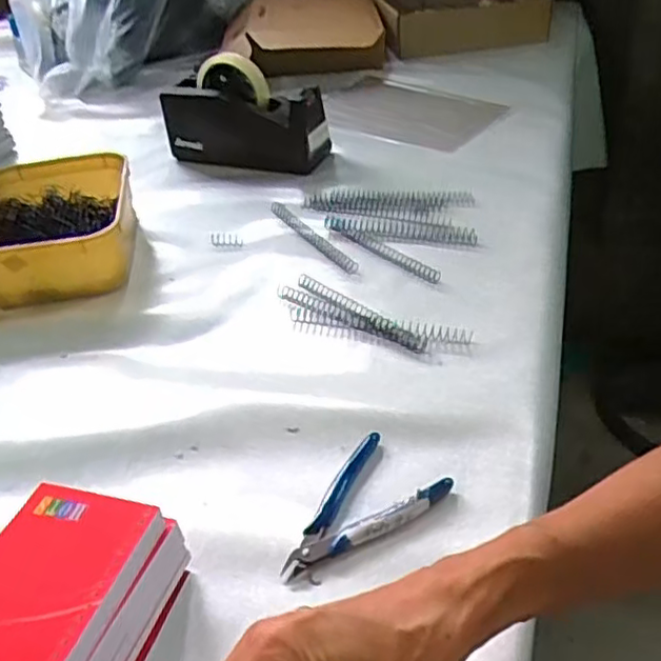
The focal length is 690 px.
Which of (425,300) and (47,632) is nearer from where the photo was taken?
(47,632)

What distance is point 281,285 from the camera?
2.138 feet

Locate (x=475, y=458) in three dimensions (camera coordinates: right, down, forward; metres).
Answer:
(0.099, 0.087, 0.469)

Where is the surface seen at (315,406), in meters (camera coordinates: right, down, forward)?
(-0.012, 0.058, 0.521)

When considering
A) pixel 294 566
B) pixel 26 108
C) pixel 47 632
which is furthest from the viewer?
pixel 26 108

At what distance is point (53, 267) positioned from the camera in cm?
65.6

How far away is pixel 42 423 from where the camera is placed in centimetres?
55.3

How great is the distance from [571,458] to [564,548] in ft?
4.54

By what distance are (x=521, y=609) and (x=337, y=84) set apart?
1.01m

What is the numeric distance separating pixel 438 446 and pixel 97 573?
0.24 meters

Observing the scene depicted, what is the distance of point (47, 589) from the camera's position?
344 millimetres

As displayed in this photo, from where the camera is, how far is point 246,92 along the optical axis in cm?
88.2

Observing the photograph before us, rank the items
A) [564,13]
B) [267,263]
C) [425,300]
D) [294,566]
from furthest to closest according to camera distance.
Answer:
[564,13] > [267,263] > [425,300] > [294,566]

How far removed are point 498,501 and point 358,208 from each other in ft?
1.37

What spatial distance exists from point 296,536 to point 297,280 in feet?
0.94

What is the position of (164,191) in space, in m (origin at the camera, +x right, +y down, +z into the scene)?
(-0.222, -0.187, 0.921)

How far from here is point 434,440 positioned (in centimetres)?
48.4

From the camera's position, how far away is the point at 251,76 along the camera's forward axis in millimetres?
872

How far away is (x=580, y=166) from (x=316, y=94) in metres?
1.04

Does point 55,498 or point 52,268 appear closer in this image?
point 55,498

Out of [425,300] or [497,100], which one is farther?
[497,100]

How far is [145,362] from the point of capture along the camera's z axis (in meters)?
0.58

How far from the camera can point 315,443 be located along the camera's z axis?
0.49 meters
